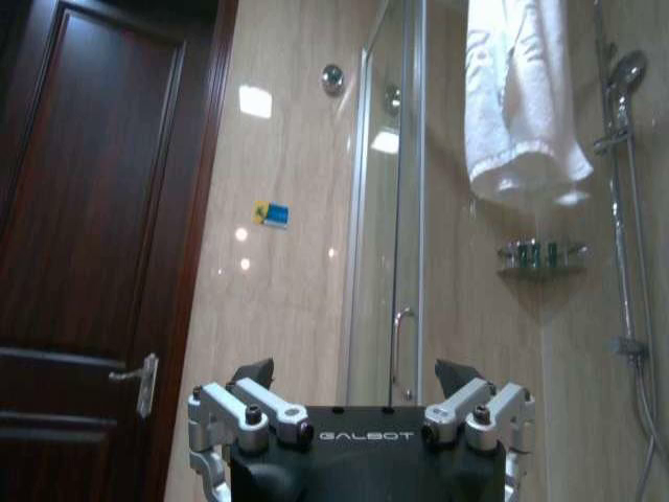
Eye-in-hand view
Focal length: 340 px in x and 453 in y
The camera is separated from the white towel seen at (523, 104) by 50.7 cm.
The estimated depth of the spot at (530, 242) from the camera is 138.8 cm.
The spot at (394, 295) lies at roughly 83.9 cm from the camera.
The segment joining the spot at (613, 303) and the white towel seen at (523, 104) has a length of 95.5 cm.
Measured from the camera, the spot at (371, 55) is 133.5 cm away.
